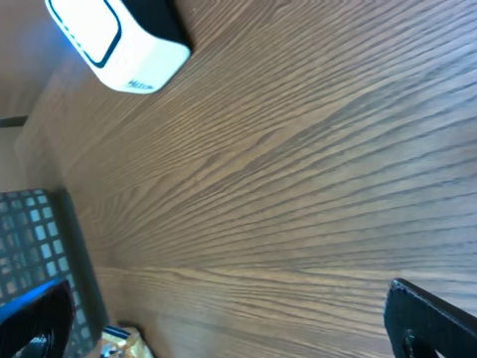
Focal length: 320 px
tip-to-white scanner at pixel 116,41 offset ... 0.100m to the left, 0.063m up and 0.237m forward
